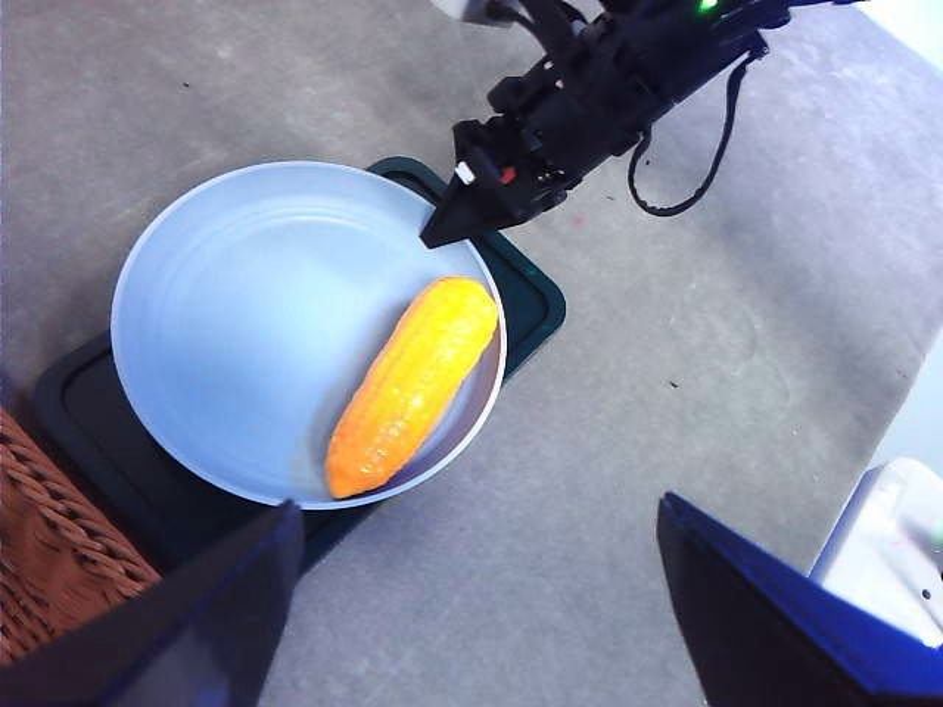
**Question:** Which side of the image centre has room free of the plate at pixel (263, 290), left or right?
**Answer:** right

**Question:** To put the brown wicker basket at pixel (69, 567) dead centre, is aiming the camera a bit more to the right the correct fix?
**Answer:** no

